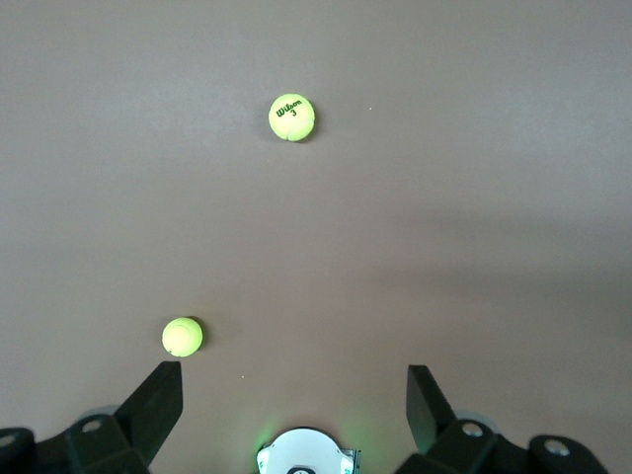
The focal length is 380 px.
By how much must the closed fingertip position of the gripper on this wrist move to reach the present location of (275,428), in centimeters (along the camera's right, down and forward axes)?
(-7.6, 30.4, 58.2)

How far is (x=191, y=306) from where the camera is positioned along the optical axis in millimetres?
699

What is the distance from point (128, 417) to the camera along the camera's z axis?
0.384 feet

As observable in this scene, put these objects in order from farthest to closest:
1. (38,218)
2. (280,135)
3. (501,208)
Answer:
1. (38,218)
2. (501,208)
3. (280,135)

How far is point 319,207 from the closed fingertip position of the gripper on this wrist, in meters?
0.496

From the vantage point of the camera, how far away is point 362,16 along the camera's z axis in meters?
0.578

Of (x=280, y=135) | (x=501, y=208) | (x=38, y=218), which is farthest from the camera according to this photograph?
(x=38, y=218)

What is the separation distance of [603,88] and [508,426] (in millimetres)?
604

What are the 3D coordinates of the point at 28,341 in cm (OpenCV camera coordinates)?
(-56.1, 19.3, 73.1)

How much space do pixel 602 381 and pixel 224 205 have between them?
2.448 feet

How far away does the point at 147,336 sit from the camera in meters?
0.717

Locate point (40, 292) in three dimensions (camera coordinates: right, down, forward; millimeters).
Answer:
(-519, 96, 708)

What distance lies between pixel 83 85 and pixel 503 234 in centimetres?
73.7

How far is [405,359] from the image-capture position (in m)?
0.698

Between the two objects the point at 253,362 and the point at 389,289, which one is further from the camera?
the point at 253,362

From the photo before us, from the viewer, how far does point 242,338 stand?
0.707 m

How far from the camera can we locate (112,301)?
70.4cm

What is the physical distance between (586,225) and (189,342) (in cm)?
69.9

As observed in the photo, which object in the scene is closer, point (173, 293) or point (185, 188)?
point (185, 188)

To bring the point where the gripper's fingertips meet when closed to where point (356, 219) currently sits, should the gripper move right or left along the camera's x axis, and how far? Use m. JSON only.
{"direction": "right", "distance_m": 0.074}

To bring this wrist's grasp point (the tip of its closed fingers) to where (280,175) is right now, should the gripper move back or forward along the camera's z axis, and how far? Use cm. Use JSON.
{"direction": "forward", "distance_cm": 47.3}

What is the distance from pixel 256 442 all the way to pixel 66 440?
74.4cm

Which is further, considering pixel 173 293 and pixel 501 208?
pixel 173 293

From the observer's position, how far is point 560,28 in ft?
1.860

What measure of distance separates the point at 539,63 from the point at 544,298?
1.258ft

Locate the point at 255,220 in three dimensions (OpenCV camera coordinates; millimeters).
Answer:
(-109, -35, 657)

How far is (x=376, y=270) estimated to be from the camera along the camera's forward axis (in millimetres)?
664
